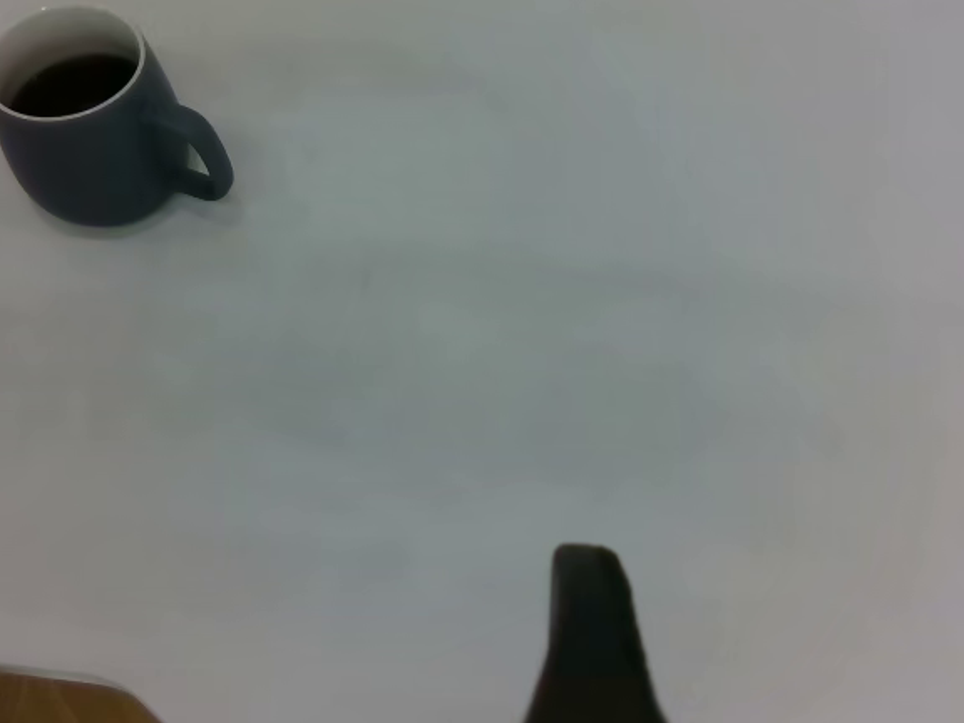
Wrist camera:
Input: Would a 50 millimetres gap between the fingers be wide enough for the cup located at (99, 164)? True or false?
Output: False.
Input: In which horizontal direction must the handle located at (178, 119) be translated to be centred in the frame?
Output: right
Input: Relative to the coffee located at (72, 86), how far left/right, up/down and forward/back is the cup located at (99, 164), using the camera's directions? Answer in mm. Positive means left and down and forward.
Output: (-21, 46, -23)
